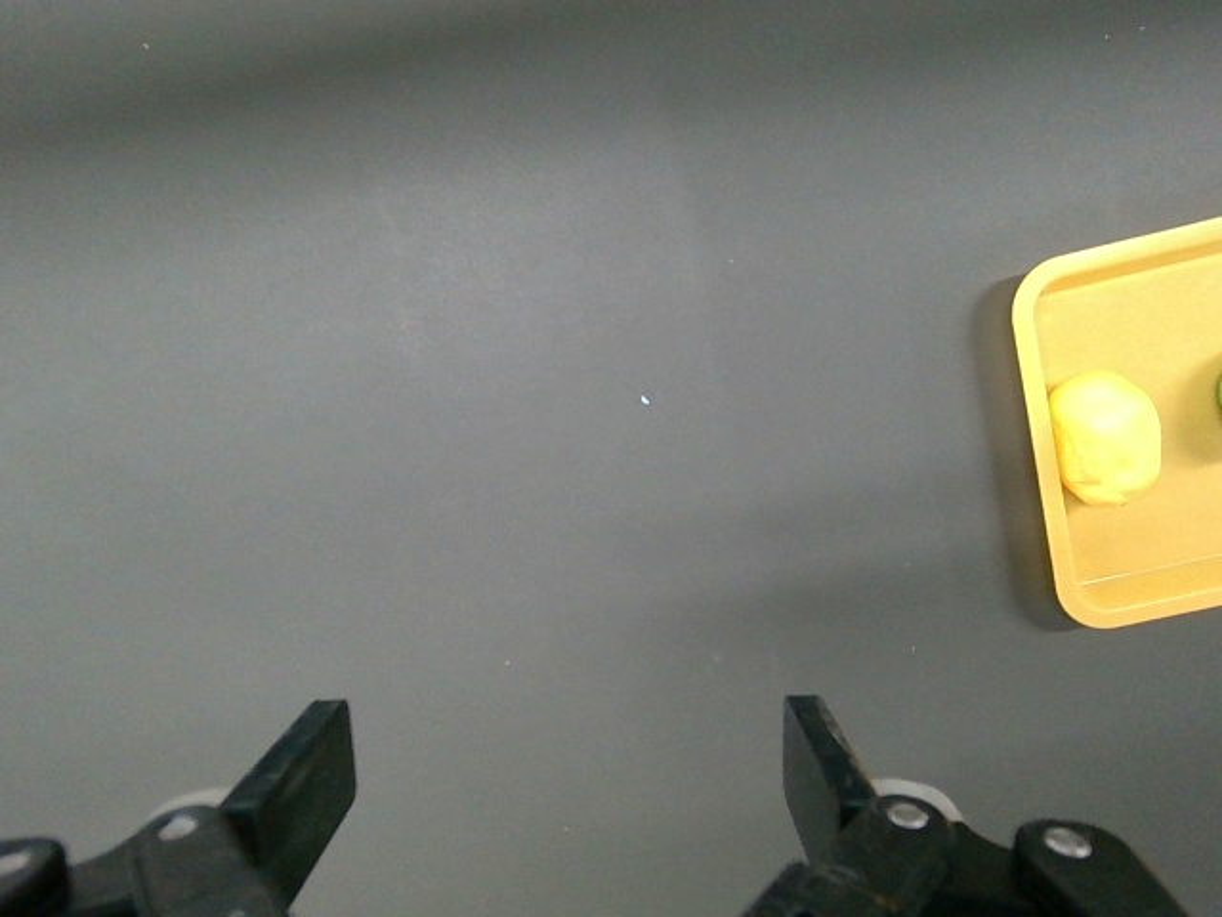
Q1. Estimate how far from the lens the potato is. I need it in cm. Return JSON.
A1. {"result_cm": 47.5}

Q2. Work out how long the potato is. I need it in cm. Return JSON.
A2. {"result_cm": 8.9}

